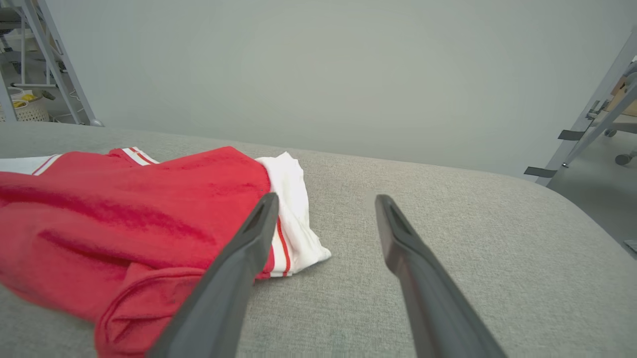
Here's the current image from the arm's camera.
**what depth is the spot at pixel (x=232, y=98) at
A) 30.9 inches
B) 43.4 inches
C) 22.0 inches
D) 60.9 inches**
C

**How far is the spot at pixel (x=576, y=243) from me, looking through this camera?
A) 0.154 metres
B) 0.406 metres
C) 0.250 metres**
C

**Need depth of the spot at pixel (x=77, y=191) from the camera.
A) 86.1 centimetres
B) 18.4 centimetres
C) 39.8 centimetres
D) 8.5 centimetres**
B

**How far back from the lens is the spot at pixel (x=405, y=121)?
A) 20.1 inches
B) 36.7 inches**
A

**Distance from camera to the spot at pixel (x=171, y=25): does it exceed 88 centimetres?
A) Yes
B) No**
B

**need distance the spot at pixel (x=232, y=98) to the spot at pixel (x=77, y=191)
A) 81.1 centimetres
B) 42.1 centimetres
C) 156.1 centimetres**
B

